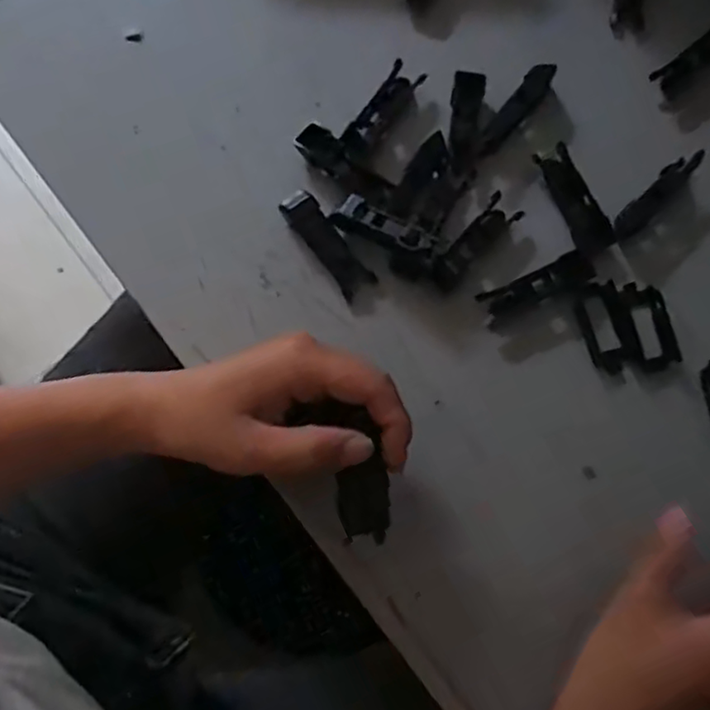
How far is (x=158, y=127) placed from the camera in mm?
386

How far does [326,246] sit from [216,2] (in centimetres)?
16.9

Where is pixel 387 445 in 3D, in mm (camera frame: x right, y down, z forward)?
(14, 40, 294)

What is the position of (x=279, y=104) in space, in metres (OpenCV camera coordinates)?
(-0.044, -0.146, 0.381)

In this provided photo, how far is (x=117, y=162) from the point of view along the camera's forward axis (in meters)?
0.381

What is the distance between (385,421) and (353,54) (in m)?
0.227

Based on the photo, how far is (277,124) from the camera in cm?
37.8

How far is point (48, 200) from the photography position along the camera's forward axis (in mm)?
1123

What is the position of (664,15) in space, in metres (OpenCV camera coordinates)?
(0.192, -0.210, 0.397)

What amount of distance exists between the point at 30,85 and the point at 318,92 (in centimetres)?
17.4

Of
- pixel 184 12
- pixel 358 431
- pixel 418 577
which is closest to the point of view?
pixel 358 431

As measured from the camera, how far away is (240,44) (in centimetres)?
38.7

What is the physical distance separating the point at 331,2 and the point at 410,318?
0.197m

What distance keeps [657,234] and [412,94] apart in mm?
163

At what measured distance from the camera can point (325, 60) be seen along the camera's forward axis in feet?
1.259

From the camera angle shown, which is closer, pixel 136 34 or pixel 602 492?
pixel 602 492

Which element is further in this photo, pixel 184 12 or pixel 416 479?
pixel 184 12

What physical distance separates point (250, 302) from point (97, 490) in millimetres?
194

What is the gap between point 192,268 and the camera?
1.212 feet

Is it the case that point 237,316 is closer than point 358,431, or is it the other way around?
point 358,431

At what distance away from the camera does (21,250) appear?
1.134m

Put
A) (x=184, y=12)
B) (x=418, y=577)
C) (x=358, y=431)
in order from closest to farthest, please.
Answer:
(x=358, y=431)
(x=418, y=577)
(x=184, y=12)

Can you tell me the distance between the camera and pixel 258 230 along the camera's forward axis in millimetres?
367
